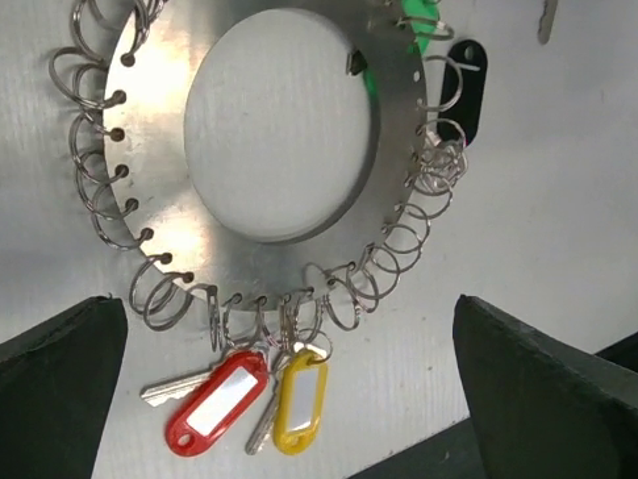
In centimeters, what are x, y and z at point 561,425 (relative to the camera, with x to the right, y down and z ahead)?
(3.8, 2.9, 9.1)

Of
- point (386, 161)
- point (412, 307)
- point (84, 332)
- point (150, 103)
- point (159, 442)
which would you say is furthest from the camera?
point (412, 307)

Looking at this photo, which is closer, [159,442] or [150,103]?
[150,103]

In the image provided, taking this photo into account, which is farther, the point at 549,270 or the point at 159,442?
the point at 549,270

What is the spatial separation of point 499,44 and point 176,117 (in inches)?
6.29

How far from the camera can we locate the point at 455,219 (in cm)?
26.7

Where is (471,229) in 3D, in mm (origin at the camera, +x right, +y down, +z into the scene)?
(72, -5, 275)

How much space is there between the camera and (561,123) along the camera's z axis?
0.982ft

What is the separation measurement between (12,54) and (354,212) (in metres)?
0.131

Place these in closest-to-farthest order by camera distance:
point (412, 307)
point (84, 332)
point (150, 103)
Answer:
point (84, 332), point (150, 103), point (412, 307)

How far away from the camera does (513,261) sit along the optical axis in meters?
0.299

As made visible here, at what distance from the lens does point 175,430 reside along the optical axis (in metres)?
0.202

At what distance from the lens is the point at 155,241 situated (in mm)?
181

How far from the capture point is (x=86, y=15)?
0.527ft

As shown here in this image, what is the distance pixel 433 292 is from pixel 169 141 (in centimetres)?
14.6

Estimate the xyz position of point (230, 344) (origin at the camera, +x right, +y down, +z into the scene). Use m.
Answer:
(-0.032, 0.038, 0.208)

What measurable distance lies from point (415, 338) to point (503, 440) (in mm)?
152

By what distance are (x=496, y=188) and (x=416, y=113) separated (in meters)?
0.071

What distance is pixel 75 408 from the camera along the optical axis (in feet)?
0.375

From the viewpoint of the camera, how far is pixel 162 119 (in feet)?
0.573

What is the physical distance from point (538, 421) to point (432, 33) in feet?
0.562

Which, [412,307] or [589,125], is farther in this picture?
[589,125]

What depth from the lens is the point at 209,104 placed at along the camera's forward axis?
18.6 centimetres
